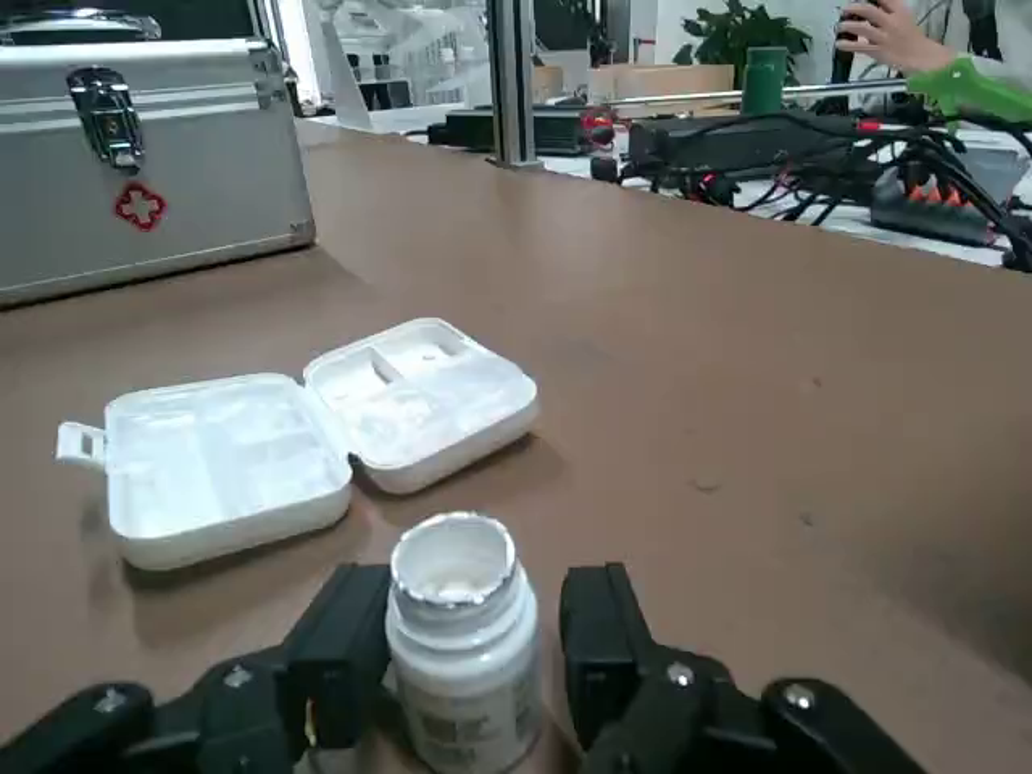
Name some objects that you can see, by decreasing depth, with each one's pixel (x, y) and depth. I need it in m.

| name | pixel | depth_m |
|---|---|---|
| green potted plant | [728, 37] | 2.933 |
| cardboard box | [547, 81] | 1.708 |
| cardboard box | [616, 81] | 1.354 |
| black electronic device | [557, 129] | 0.908 |
| green cup | [765, 73] | 0.866 |
| black electronic device | [602, 168] | 0.763 |
| black electronic device | [760, 149] | 0.687 |
| black electronic device | [713, 189] | 0.618 |
| black electronic device | [910, 197] | 0.512 |
| white plastic pill box | [197, 471] | 0.226 |
| white pill bottle | [461, 616] | 0.123 |

